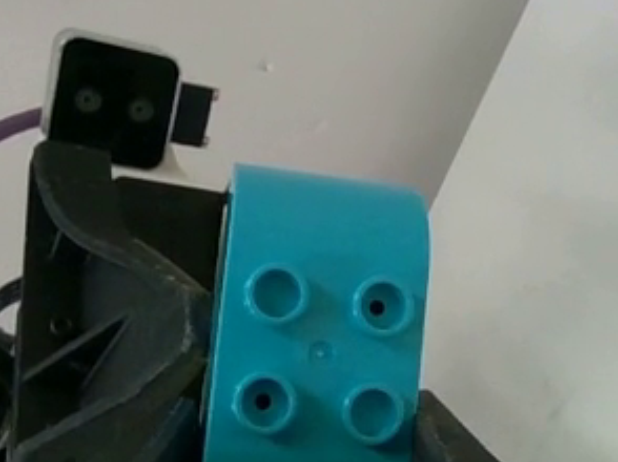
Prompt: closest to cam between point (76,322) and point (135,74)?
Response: Point (76,322)

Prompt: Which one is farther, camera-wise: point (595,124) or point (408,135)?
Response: Point (408,135)

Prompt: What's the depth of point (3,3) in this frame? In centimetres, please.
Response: 66.1 cm

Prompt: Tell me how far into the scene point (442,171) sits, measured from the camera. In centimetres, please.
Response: 77.1 cm

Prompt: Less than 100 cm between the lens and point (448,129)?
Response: Yep

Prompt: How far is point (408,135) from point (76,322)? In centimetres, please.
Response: 55.8 cm

